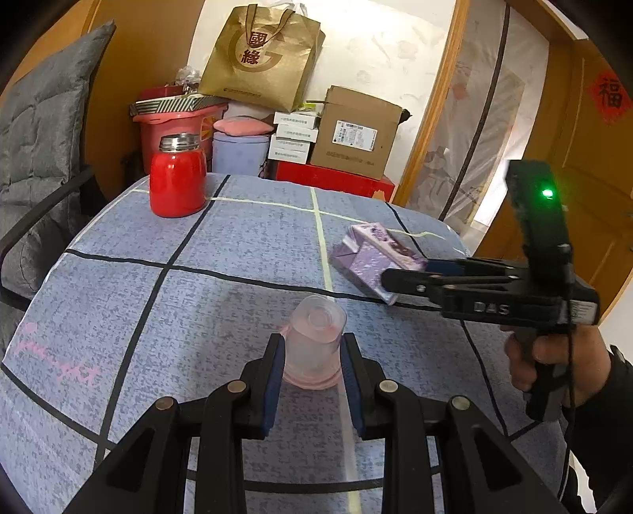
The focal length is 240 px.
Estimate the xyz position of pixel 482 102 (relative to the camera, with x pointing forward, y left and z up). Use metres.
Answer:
(0.798, -0.893, 0.921)

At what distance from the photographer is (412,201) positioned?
4.046 feet

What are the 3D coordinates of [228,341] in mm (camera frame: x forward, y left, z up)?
(164, 61, -47)

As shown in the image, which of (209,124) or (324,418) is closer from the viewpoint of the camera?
(324,418)

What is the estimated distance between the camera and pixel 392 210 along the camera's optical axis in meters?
0.434

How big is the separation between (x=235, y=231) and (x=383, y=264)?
16.9 cm

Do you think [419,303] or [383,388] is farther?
[419,303]

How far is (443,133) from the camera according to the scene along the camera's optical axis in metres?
0.958

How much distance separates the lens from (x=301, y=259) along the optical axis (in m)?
0.257

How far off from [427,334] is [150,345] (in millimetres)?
239

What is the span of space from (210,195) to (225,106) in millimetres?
613

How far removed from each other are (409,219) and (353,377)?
39.2cm

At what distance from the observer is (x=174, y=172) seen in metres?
0.237

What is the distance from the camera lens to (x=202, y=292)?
7.47 inches

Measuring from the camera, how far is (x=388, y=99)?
68.4 centimetres

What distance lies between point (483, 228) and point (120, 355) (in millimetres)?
1758

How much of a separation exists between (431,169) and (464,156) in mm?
224

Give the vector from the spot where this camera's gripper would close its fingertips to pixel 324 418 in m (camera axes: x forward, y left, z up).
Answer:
(0.006, -0.007, -0.056)

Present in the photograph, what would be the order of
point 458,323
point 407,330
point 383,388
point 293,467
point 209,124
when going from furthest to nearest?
point 209,124
point 458,323
point 407,330
point 293,467
point 383,388

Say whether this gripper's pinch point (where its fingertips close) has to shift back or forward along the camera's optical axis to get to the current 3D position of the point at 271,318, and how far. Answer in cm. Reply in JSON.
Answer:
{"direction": "forward", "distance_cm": 5.9}

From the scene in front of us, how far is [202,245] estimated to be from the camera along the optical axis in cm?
23.7

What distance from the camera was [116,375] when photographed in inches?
4.51

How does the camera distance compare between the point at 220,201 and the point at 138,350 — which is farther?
the point at 220,201

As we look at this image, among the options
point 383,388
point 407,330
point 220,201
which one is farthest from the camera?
point 220,201

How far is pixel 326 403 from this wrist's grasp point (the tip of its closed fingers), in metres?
0.051

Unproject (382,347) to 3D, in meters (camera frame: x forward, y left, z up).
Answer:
(0.193, -0.058, -0.060)

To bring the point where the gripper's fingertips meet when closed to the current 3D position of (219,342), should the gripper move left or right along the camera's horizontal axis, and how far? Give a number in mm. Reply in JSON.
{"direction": "left", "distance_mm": 67}
